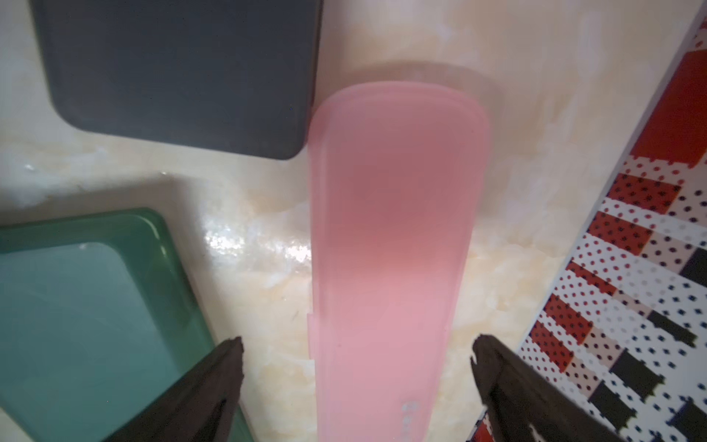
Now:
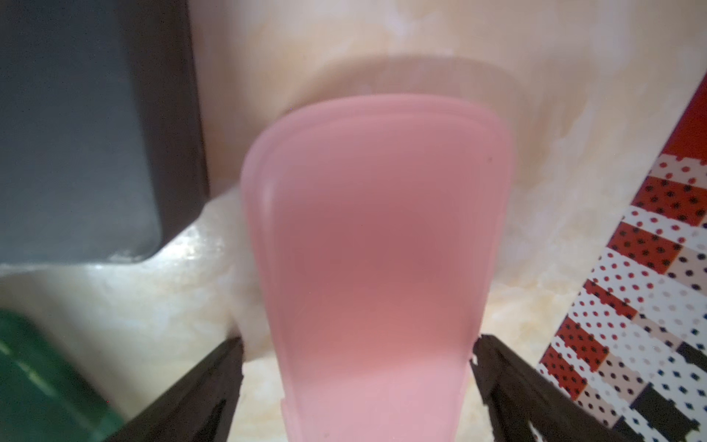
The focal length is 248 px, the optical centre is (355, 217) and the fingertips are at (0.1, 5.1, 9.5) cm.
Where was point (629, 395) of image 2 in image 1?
[608, 361]
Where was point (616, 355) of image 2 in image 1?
[598, 328]
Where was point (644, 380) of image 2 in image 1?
[621, 346]
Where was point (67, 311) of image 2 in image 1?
[190, 217]
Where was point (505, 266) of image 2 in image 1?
[506, 224]
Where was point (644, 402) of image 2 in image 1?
[620, 366]
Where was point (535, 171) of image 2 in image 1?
[533, 147]
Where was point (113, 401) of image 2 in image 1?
[201, 302]
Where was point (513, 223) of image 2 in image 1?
[514, 187]
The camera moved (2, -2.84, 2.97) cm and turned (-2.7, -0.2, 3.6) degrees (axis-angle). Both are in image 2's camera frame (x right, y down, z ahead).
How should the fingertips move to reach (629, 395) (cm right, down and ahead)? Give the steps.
In image 1: (608, 361)
Lens distortion: small
Without the rotation = (608, 361) rotated by (2.7, 0.2, -3.6) degrees = (612, 331)
Shift in y = 331 - 395 = -64 px
Pixels from centre = 331 - 217 = 114 px
Depth = (focal length * move down - pixels from centre * move ahead) / shift = (248 * (-2.84) - 114 * 2.97) / (-64) = (-704.32 - 338.58) / (-64) = -1042.9 / (-64) = 16.3 cm
Right of the camera ~ 18.0 cm
Down from the camera ~ 11.0 cm
Offset = (right, down, depth) - fingertips = (18.0, 11.0, 16.3) - (0.1, 5.1, 9.5) = (17.9, 5.9, 6.8) cm
Would closing now pinch that exact spot? no
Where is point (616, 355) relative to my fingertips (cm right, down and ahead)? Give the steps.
In image 1: (598, 328)
Lens distortion: small
Without the rotation = (598, 328) rotated by (2.7, 0.2, -3.6) degrees = (601, 299)
Shift in y = 299 - 355 = -56 px
Pixels from centre = 299 - 217 = 82 px
Depth = (focal length * move down - pixels from centre * move ahead) / shift = (248 * (-2.84) - 82 * 2.97) / (-56) = (-704.32 - 243.54) / (-56) = -947.86 / (-56) = 16.9 cm
Right of the camera ~ 17.8 cm
Down from the camera ~ 8.8 cm
Offset = (right, down, depth) - fingertips = (17.8, 8.8, 16.9) - (0.1, 5.1, 9.5) = (17.7, 3.7, 7.4) cm
Would closing now pinch that exact spot? no
